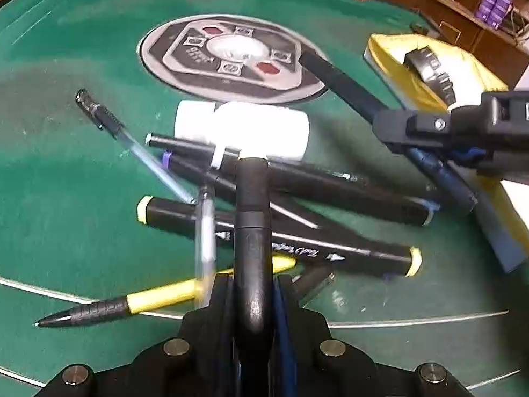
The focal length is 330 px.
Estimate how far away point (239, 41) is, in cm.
32.2
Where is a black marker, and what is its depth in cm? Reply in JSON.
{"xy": [312, 246], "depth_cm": 15.5}
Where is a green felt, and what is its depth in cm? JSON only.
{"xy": [2, 181], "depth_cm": 16.8}
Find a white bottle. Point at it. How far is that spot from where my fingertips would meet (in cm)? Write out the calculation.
Where the fingertips would meet: at (248, 282), depth ≈ 13.1 cm
White bottle: at (270, 130), depth ≈ 19.2 cm
Forward = object depth - fingertip depth = 19.2 - 13.1 = 6.1 cm
Right of the fingertips ≈ 1.3 cm
Down from the fingertips ≈ -7.4 cm
Straight-line distance = sqrt(forward^2 + right^2 + down^2) = sqrt(6.1^2 + 1.3^2 + (-7.4)^2) = 9.7 cm
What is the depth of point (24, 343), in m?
0.117
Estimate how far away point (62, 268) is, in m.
0.145
